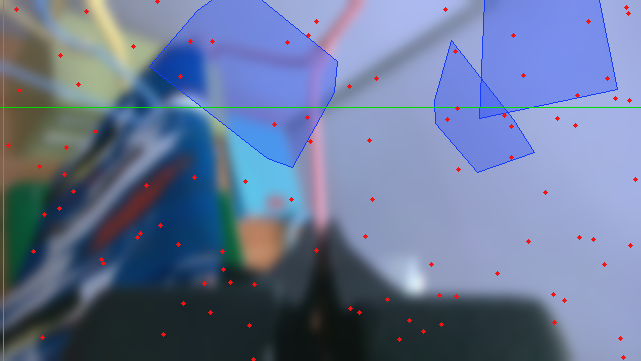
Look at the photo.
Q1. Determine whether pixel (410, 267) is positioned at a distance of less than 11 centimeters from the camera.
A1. No

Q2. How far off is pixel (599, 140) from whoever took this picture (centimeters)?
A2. Around 68.2 centimeters

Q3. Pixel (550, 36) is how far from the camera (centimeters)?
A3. Around 74.7 centimeters

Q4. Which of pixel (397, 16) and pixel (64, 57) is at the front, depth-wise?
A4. Pixel (64, 57)

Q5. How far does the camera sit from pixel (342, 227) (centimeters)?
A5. Around 103.6 centimeters

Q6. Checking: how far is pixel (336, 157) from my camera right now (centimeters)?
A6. Around 107.2 centimeters

